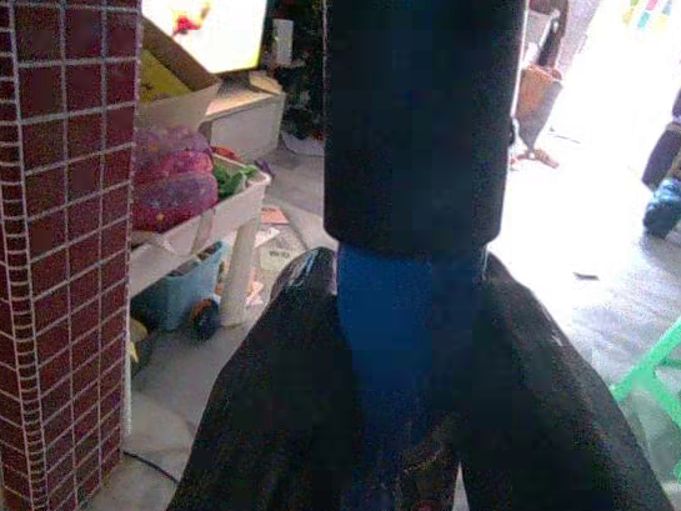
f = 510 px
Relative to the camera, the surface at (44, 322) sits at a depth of 0.57 m.
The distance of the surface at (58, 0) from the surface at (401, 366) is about 0.49 m.
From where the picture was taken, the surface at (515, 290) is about 0.07 m away.
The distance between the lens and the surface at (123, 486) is 0.88 m.
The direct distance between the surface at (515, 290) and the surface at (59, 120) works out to 0.51 m.
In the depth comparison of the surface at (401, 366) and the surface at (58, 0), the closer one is the surface at (401, 366).
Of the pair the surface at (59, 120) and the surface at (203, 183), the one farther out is the surface at (203, 183).
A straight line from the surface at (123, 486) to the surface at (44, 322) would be 0.44 m long.
